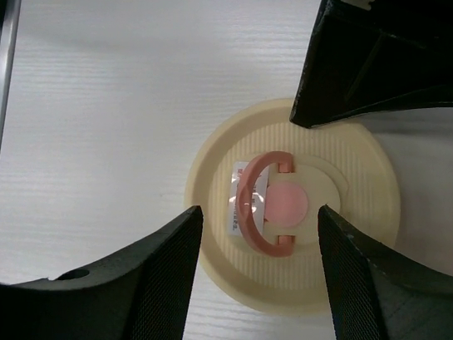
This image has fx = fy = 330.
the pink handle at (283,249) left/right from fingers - 0.013 m right
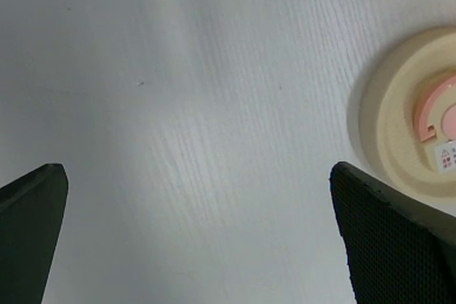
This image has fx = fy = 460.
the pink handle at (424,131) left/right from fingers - 0.145 m right
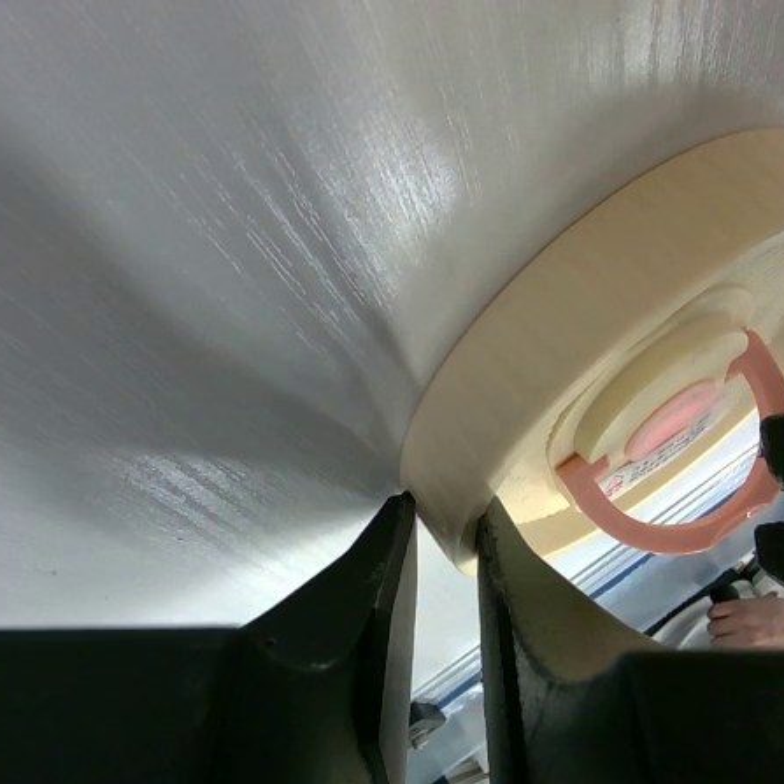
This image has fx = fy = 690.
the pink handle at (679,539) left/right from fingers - 0.052 m right
